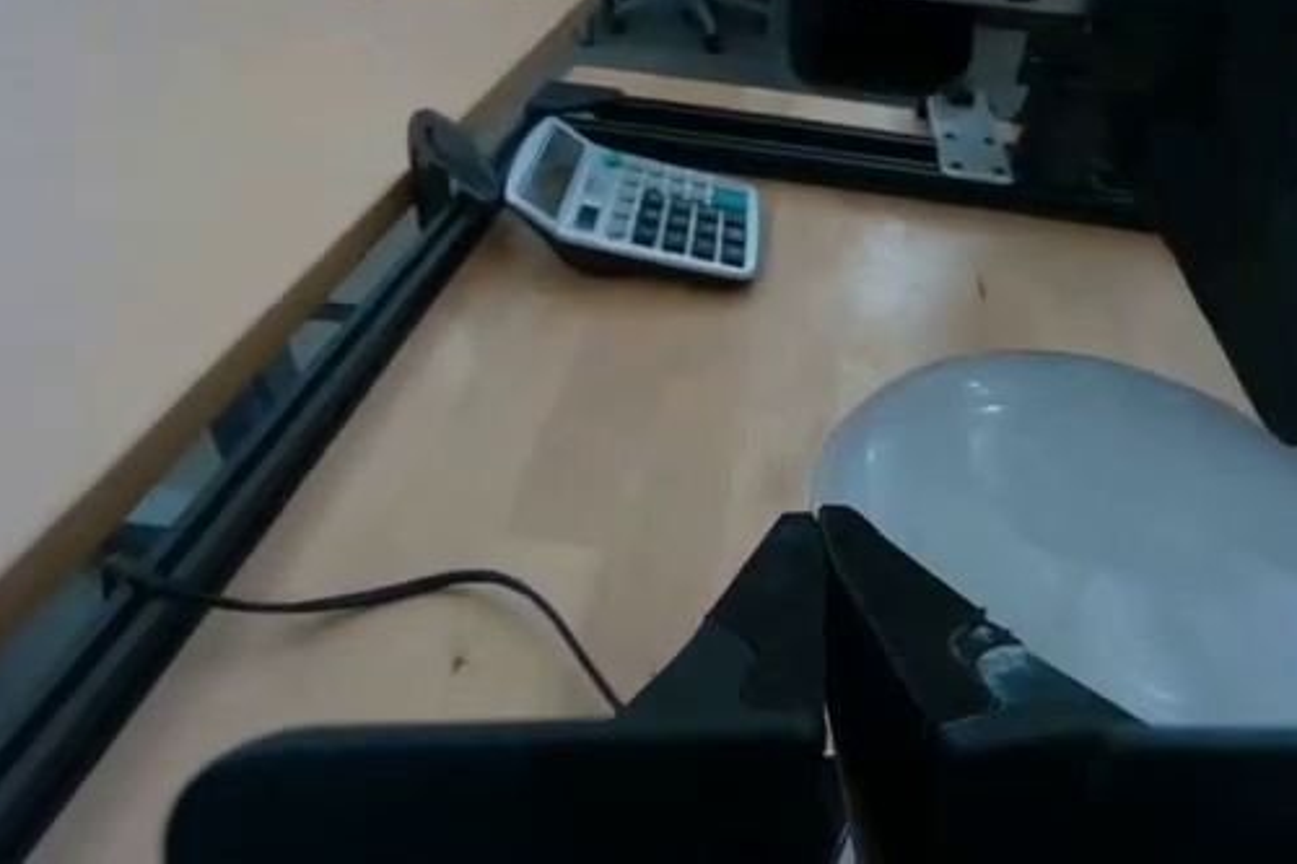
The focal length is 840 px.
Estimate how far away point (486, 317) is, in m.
0.427
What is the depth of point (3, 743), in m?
0.224
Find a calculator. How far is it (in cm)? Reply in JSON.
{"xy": [631, 214], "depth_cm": 47.9}
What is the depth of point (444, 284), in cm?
44.3
